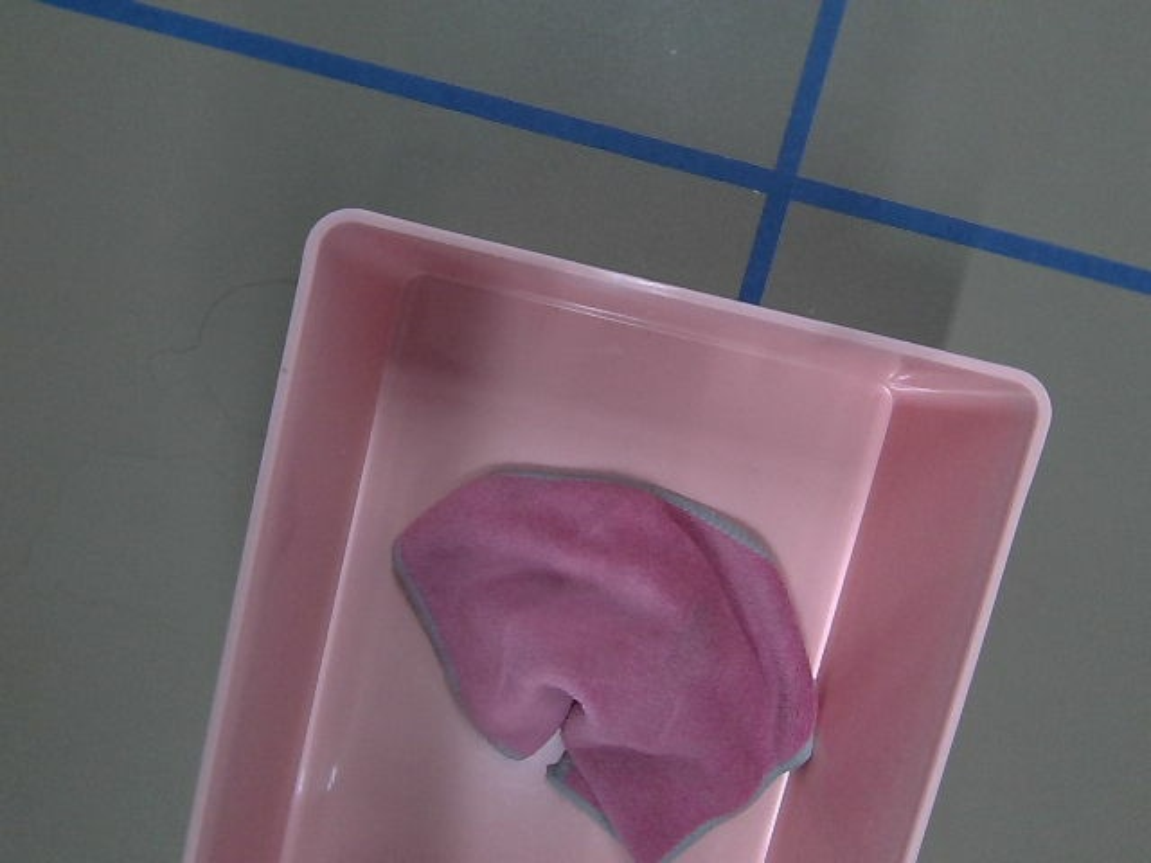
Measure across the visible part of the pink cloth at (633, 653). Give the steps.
True size ≈ 19.0 cm
Opposite edges: (488, 472), (752, 802)
Size in pixels = √((752 - 488)² + (802 - 472)²) = 423 px
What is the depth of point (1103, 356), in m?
0.368
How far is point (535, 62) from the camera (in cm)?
35.3
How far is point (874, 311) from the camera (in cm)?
36.5
